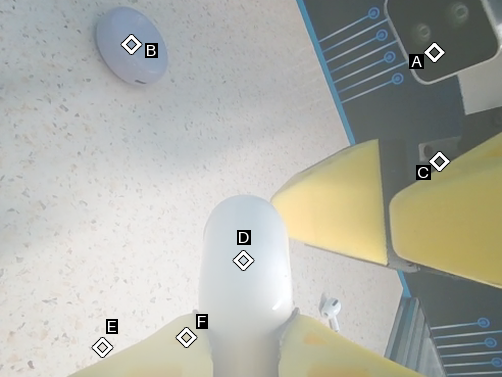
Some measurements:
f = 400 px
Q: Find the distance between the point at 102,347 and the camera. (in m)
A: 0.185 m
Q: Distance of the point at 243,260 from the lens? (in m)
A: 0.081 m
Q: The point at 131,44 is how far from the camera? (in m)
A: 0.236 m
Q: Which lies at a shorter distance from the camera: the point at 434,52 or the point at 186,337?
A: the point at 186,337
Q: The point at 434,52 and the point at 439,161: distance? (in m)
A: 0.049 m
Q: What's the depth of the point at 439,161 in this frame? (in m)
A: 0.185 m
